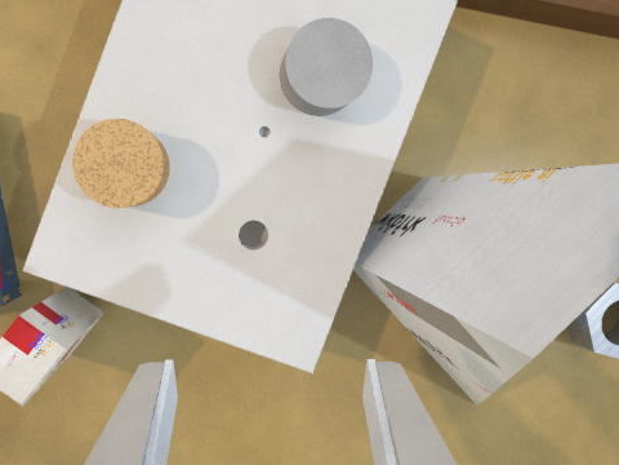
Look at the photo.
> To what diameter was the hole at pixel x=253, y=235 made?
1.1 cm.
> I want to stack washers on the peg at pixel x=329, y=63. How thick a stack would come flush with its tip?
2.0 cm.
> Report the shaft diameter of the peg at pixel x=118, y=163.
2.8 cm.
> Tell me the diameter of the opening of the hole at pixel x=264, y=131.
0.4 cm.
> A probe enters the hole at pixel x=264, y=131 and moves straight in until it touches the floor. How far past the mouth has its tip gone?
0.4 cm.
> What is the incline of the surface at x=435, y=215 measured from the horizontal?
90°.
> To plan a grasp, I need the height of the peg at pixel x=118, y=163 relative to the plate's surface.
2.3 cm.
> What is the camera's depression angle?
80°.
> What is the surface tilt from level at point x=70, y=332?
90°.
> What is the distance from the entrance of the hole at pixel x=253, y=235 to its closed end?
1.2 cm.
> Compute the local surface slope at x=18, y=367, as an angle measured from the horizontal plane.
0°.
